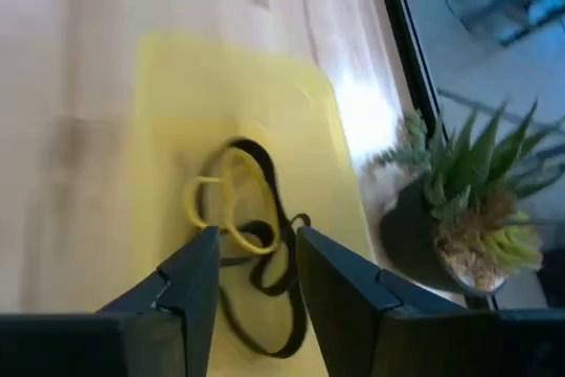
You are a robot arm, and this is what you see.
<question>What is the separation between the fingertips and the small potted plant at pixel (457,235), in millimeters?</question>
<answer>The gap is 183 millimeters.</answer>
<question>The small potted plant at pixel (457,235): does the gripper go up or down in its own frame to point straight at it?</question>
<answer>Shift down.</answer>
